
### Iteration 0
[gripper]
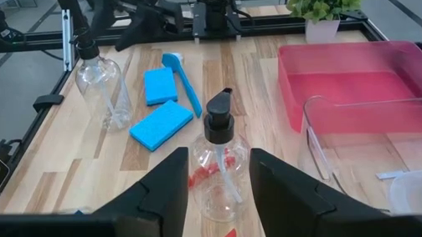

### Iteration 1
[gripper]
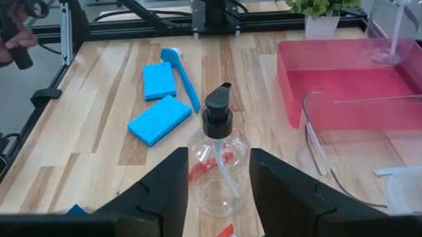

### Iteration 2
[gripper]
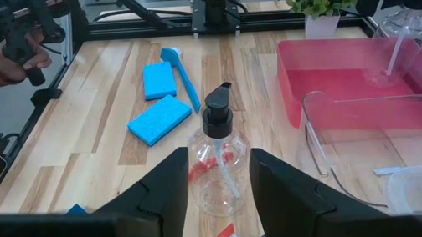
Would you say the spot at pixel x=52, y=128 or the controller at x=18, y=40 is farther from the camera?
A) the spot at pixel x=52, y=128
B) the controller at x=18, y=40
A)
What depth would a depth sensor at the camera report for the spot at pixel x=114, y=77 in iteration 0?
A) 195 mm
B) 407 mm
B)
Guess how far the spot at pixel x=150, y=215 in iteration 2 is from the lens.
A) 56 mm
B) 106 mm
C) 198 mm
A)
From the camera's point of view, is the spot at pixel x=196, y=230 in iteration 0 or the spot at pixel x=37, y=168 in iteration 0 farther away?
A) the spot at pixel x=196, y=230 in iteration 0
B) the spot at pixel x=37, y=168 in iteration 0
B)
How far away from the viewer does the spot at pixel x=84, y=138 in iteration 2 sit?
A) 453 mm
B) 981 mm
A)
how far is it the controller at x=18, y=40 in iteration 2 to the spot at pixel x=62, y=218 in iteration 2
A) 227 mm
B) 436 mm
B)
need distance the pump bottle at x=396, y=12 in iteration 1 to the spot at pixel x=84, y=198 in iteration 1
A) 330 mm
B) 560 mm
B)
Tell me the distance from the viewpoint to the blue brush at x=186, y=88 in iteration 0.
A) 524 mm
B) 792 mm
A)
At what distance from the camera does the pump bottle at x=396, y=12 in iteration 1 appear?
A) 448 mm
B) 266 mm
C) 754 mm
A)
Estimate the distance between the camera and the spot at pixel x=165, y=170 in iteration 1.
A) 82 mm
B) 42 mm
A)
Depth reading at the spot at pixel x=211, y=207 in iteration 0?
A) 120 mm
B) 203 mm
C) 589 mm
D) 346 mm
D)
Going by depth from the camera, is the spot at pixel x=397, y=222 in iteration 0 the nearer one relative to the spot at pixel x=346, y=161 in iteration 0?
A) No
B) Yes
B)
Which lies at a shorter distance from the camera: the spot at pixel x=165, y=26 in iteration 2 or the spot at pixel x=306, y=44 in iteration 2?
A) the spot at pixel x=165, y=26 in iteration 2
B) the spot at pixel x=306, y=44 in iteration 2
B)
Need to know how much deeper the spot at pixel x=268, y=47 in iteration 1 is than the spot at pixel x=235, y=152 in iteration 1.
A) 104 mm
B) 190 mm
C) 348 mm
C)
